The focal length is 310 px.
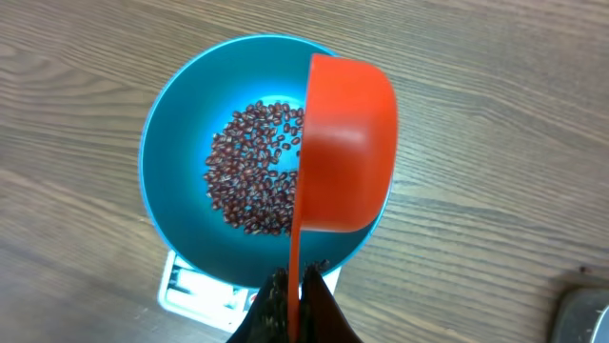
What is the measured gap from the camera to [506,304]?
0.279 meters

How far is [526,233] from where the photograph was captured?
282 millimetres

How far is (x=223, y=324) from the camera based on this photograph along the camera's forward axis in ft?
0.913

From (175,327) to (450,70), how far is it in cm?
36.4

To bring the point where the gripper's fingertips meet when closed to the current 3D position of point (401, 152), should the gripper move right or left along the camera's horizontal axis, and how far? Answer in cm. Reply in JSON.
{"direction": "right", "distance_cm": 9.5}

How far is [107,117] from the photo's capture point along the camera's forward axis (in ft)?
1.036

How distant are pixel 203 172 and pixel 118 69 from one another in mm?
168

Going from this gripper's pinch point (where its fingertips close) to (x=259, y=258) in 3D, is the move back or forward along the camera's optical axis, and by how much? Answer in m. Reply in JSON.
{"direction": "forward", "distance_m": 0.132}

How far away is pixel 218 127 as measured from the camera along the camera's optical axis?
0.255 meters

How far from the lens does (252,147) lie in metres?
0.255

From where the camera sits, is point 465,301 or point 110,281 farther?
point 110,281

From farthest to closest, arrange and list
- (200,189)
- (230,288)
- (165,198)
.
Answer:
(230,288) → (200,189) → (165,198)

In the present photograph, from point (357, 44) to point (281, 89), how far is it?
10.7 cm

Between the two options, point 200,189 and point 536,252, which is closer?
point 200,189

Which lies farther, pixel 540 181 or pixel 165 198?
pixel 540 181

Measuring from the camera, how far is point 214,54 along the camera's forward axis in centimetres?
20.6

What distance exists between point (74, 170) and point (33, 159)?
4.7cm

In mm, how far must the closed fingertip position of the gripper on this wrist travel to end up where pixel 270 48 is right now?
166

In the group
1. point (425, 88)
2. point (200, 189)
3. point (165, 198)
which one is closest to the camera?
point (165, 198)

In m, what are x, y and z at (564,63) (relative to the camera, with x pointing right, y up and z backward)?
(0.249, 0.101, -0.290)

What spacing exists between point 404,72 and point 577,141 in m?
0.171

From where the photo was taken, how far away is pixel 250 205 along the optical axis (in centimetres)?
25.1

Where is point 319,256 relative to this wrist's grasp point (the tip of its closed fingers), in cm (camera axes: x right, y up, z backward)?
(1.2, -2.4, -11.5)

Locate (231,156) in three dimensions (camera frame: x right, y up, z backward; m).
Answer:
(-0.058, 0.011, -0.254)

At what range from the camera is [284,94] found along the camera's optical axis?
0.254m

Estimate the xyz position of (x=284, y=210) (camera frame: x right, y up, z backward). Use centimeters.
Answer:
(-1.4, -3.2, -25.0)

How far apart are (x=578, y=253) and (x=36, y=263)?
0.520 meters
